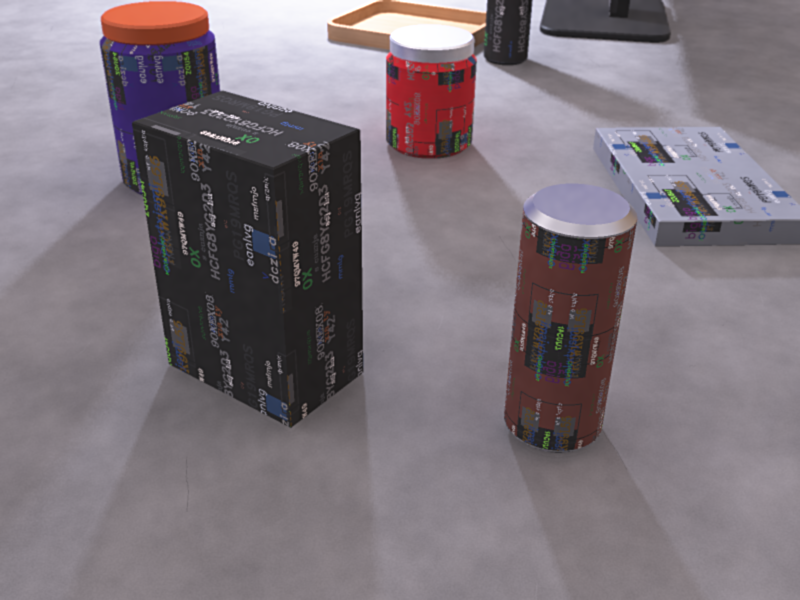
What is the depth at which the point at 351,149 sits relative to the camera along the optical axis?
444 mm

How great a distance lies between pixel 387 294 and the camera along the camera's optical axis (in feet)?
1.974

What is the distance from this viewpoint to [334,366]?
49.6 cm

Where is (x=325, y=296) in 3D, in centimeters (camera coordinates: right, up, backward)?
(-3.9, 0.2, -46.7)

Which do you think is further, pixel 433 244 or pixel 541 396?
pixel 433 244

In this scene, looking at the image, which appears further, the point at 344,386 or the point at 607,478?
the point at 344,386

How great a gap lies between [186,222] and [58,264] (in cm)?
21.9

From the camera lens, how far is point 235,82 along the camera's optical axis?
3.230ft

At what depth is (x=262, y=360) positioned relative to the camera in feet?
1.539

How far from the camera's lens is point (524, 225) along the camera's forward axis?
16.41 inches

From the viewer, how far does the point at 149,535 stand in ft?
1.358

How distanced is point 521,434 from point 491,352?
0.088 meters

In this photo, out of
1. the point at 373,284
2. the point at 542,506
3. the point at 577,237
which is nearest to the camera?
the point at 577,237

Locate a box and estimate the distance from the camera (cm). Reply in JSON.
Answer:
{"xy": [697, 187], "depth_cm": 70.6}

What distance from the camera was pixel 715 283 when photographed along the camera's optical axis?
620 mm

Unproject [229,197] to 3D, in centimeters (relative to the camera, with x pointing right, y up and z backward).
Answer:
(-8.2, 5.0, -42.8)

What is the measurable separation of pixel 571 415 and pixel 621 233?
4.01 inches

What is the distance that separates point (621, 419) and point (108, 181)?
484 millimetres
